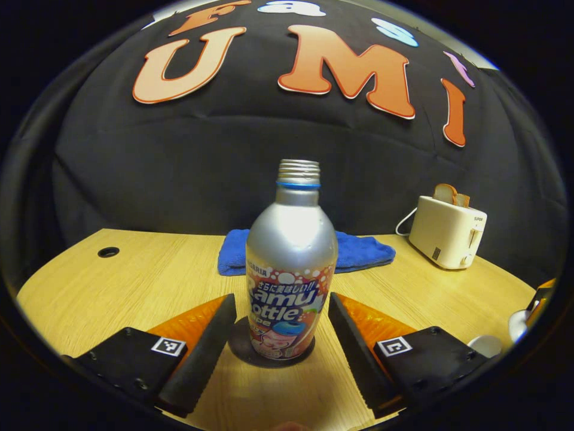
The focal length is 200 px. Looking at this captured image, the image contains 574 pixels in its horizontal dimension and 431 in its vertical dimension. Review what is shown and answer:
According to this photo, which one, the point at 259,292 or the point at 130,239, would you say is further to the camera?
the point at 130,239

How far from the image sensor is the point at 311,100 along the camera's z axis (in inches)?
12.95

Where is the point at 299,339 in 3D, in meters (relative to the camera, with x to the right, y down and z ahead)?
(0.011, 0.104, 0.114)

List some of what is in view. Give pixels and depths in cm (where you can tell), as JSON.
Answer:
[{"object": "dark round coaster", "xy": [241, 350], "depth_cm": 13.2}, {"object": "folded blue towel", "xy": [362, 251], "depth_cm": 34.4}, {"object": "silver aluminium water bottle", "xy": [290, 263]}, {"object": "white toaster", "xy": [446, 230]}]

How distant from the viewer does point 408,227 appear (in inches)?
20.82

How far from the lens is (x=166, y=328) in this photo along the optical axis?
0.078 m

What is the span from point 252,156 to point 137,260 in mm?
324

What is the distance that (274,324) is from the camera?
105mm

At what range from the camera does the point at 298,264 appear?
0.297 ft

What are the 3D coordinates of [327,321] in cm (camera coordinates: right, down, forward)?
(4.9, 13.9, 18.7)

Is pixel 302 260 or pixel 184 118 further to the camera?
pixel 184 118

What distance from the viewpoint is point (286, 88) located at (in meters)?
0.312

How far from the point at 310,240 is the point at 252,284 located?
46 mm

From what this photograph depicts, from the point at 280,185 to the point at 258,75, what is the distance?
0.378 metres

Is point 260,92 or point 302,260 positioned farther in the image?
point 260,92

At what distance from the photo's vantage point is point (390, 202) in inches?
18.85

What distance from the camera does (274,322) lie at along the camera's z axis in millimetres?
105

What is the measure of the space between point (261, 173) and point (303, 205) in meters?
0.301
